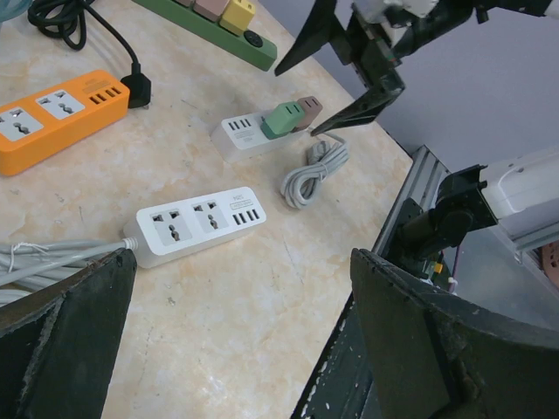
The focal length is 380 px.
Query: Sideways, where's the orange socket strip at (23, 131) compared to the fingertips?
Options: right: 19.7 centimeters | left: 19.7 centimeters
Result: left: 19.7 centimeters
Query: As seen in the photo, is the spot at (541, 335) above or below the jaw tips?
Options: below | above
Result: below
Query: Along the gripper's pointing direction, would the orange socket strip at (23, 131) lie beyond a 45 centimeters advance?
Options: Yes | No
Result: No
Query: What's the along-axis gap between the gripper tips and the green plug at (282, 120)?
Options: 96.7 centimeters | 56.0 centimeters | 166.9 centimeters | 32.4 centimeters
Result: 32.4 centimeters
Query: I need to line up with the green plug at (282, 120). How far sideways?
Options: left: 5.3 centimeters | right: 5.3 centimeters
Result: right: 5.3 centimeters
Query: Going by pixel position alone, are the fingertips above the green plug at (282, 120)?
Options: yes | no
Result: no
